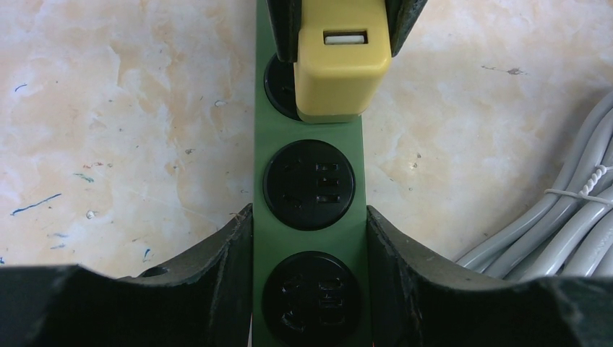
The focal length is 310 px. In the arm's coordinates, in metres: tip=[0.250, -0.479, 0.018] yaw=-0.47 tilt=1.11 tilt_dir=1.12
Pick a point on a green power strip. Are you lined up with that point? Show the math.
Green power strip: at (280, 241)
Going straight down, the gripper lands at: (311, 213)
Gap right in the image ≈ -0.011 m
Gap up in the image ≈ -0.013 m
Image right, in the arm's axes = (cos(yaw), sin(yaw)) = (cos(-0.47), sin(-0.47)) = (0.892, -0.453)
Image up, in the arm's axes = (-sin(yaw), cos(yaw)) = (0.453, 0.892)
Move = gap right × image right + gap up × image up = -0.011 × (0.892, -0.453) + (-0.013) × (0.453, 0.892) = (-0.016, -0.007) m
Goal = tip + move = (0.250, -0.479) + (-0.016, -0.007) = (0.234, -0.486) m
Length of the move = √((-0.016)² + (-0.007)²) = 0.017 m
Lined up (within 0.02 m)? 0.017 < 0.02, so yes
